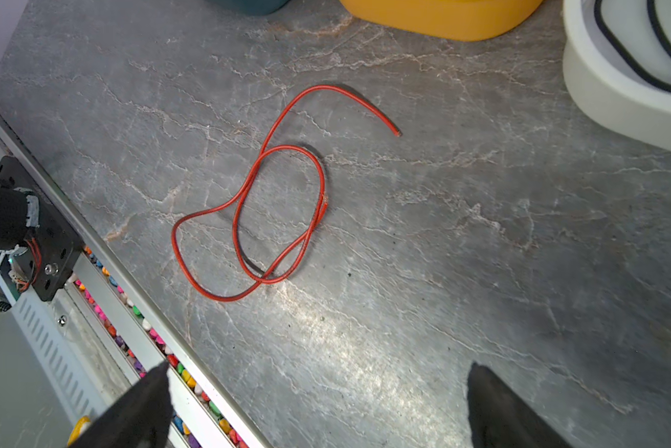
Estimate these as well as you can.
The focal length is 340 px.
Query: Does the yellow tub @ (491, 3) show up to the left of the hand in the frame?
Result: No
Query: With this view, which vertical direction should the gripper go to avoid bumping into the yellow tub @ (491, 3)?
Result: Down
